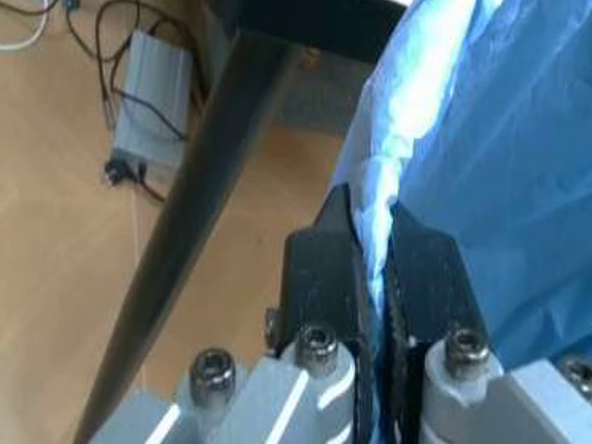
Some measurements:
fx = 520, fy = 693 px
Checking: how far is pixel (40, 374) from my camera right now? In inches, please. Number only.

32.7

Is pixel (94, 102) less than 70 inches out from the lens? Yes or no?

Yes.

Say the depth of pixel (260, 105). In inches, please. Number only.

15.2

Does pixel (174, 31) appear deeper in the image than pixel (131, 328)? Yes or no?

Yes.

